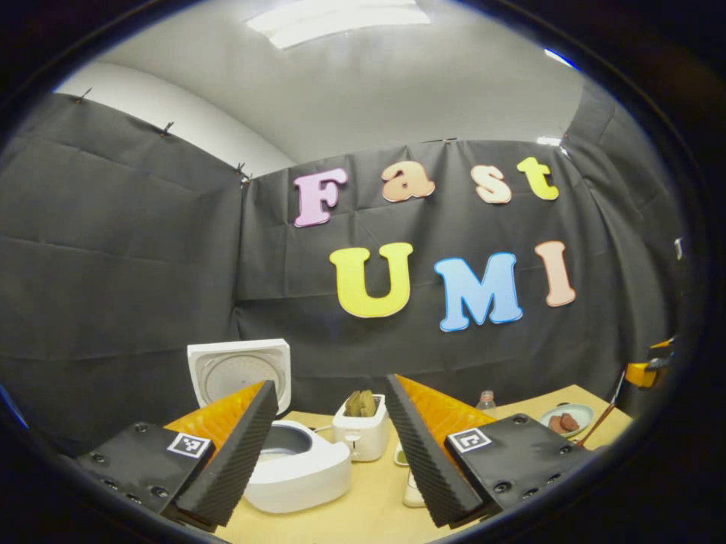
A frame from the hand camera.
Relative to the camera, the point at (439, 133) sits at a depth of 2.4 metres.
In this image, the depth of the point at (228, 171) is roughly 1.3 metres.
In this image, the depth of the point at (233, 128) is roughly 2.2 metres.
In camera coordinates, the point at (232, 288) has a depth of 1.2 metres.
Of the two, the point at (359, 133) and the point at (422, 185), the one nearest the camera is the point at (422, 185).
